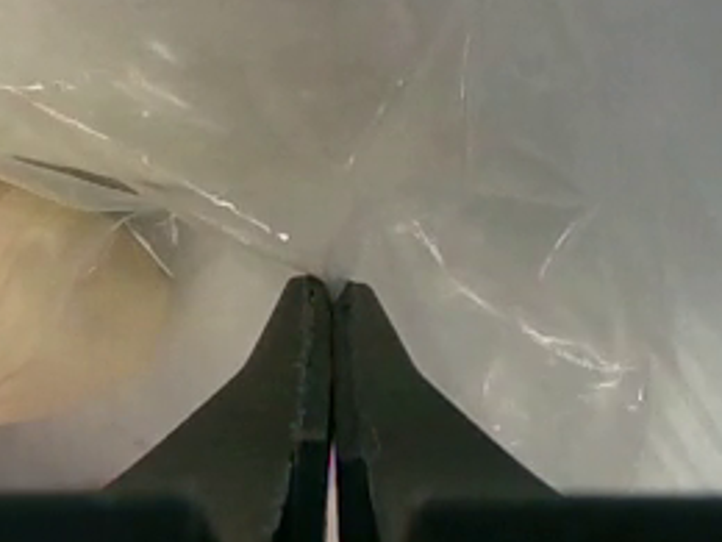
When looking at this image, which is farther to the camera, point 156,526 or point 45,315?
point 45,315

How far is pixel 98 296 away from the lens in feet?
0.636

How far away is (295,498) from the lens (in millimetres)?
80

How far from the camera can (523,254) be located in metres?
0.173

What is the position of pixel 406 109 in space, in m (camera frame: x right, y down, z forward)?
(0.007, -0.026, 0.172)

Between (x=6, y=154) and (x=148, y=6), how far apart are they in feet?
0.122

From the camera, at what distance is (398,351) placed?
4.59 inches

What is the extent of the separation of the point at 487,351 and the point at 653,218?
36mm

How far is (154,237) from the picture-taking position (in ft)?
0.643

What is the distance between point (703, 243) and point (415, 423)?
0.083 m

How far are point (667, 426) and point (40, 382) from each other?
10.9 cm

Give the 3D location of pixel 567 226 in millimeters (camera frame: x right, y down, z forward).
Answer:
(32, -7, 169)

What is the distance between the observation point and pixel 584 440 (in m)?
0.182

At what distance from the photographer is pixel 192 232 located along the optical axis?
7.64 inches

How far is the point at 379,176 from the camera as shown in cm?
17.7

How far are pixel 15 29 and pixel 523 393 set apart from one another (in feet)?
0.343

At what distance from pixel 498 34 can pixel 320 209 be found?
4.2 centimetres

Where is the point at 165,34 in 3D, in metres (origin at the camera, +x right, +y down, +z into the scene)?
(-0.032, -0.039, 0.174)

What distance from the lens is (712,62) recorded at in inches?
5.97

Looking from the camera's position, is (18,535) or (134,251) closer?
(18,535)

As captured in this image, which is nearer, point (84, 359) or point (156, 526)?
point (156, 526)
